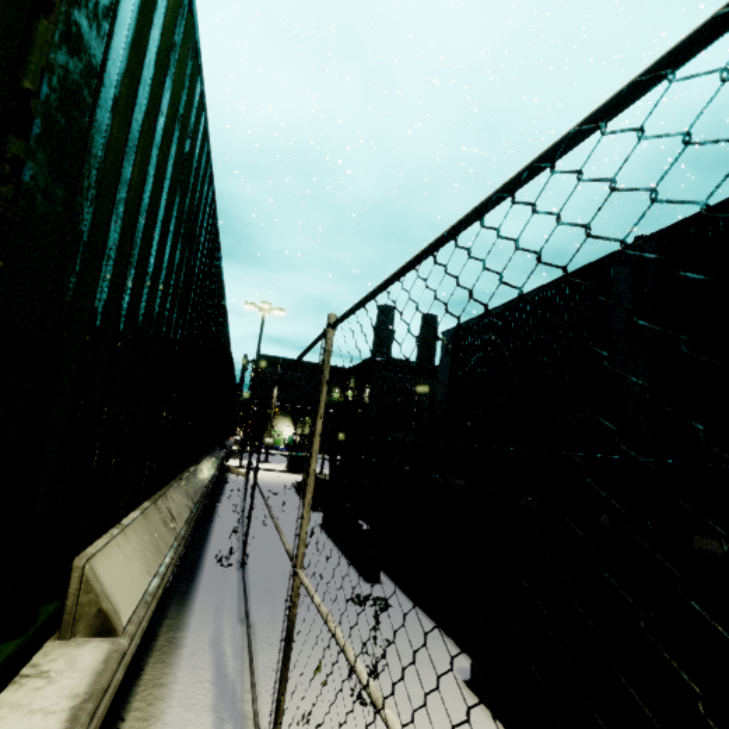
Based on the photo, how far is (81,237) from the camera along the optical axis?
1.28 m

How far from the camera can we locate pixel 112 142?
1481 millimetres

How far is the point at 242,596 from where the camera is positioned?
20.1 feet

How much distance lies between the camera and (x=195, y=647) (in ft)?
14.4

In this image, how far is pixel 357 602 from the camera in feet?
21.1

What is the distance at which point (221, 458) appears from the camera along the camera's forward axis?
10.4 metres

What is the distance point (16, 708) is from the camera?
1.12 meters

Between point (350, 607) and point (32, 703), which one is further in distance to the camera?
point (350, 607)

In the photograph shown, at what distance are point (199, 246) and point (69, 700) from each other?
293 centimetres

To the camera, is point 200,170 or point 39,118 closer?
point 39,118

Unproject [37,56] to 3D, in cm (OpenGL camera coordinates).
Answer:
(-59, 56, -87)

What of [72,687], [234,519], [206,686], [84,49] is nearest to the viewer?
[84,49]

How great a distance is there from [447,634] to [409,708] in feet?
6.08

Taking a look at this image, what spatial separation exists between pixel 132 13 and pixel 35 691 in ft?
6.57

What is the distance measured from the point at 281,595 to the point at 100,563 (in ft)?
18.3

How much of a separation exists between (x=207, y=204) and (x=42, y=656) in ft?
9.95

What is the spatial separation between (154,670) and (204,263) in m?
3.54

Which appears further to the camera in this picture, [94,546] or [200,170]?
[200,170]

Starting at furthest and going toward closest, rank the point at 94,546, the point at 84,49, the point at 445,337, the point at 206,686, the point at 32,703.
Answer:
the point at 445,337 > the point at 206,686 > the point at 94,546 > the point at 32,703 > the point at 84,49

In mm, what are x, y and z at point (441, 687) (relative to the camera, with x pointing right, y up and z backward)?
(779, -3259, -4342)

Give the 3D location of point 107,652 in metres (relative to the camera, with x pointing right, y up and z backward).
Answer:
(-0.81, -0.92, -1.43)

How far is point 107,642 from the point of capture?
1.49 m

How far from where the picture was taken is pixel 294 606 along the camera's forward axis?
9.00ft
